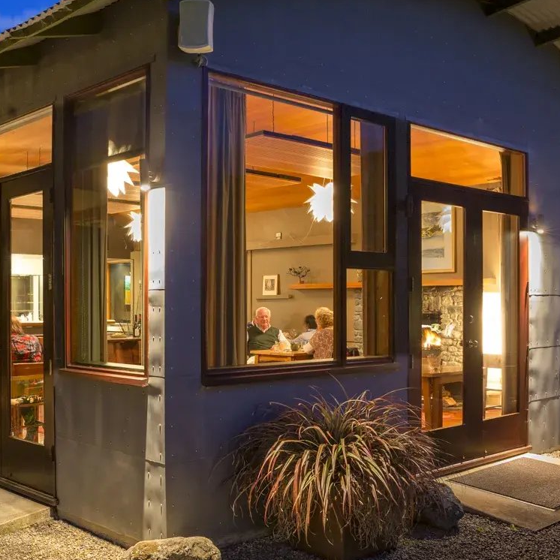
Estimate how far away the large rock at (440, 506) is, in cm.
458.2
